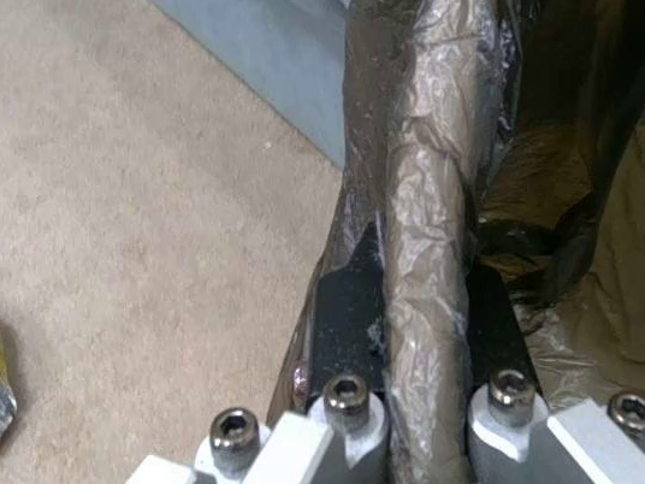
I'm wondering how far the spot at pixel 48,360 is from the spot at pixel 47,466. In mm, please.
Approx. 97mm.
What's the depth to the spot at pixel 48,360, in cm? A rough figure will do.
Approx. 65cm.
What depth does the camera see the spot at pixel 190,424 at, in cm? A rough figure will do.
Approx. 60cm.
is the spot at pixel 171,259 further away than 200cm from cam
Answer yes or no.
No.
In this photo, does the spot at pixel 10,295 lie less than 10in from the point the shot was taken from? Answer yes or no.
No.
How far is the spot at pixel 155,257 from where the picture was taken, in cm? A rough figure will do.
Approx. 71cm.
